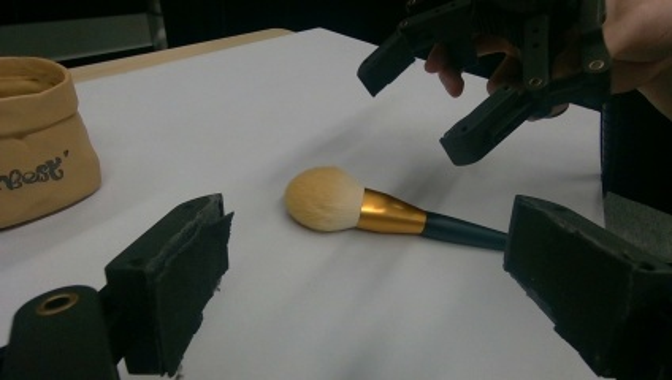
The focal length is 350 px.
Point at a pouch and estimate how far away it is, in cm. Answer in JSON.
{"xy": [40, 143], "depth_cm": 19.2}
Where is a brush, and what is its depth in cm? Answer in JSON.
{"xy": [349, 209], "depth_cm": 22.7}
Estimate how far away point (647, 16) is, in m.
0.186
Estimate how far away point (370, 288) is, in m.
0.207
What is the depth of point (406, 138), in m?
0.366
